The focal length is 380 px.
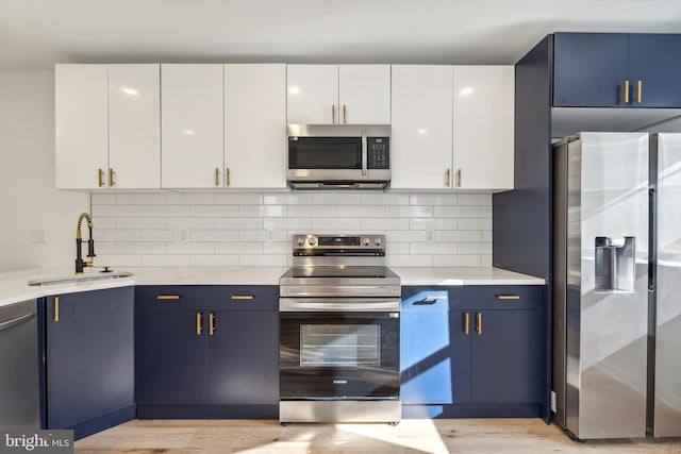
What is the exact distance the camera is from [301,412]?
2.29 m

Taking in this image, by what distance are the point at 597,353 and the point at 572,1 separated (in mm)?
1917

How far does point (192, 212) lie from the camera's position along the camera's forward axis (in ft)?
9.71

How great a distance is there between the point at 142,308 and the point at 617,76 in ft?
10.4

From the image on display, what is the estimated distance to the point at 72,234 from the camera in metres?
2.92

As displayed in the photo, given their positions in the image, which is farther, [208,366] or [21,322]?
[208,366]

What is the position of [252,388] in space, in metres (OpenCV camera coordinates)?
(-0.54, 1.00, 2.32)

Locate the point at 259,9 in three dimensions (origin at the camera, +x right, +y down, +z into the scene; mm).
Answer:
(-451, -1208, 2086)

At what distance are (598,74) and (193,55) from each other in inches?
102

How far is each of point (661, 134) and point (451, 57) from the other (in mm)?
1355

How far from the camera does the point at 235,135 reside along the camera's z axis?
2588mm

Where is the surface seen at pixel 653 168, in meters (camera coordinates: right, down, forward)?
(1.72, -0.32, 2.07)

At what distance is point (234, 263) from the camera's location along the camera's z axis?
2969mm

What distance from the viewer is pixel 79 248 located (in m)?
2.55

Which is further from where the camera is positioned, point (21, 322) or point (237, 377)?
point (237, 377)

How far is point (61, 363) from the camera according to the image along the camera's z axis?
2047 millimetres

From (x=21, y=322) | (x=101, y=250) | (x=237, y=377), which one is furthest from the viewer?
(x=101, y=250)

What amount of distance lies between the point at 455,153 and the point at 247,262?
176 centimetres

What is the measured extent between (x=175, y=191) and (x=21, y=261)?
4.32 feet

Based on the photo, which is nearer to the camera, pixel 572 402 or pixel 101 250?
pixel 572 402

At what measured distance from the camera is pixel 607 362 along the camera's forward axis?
6.79ft

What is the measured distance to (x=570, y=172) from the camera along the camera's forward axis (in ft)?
6.91

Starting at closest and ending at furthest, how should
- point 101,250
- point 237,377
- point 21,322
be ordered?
1. point 21,322
2. point 237,377
3. point 101,250
